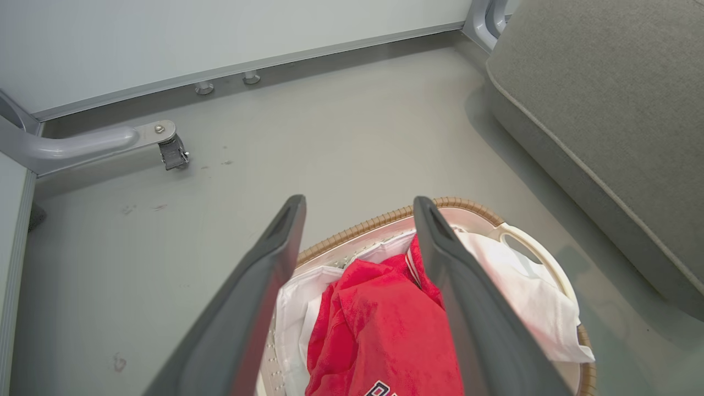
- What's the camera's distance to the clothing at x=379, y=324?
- 21.9 centimetres
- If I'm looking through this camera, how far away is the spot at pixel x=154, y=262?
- 39.6 centimetres
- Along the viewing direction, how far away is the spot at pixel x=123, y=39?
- 40.5 centimetres
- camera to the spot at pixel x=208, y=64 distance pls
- 49.7 centimetres
